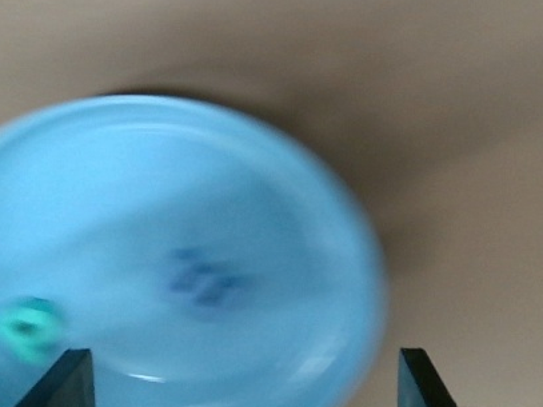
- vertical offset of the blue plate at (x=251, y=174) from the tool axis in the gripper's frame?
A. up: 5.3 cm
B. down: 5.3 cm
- A
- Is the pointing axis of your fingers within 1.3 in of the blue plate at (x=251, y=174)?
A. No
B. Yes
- A
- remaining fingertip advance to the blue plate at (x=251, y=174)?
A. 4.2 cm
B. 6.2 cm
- B
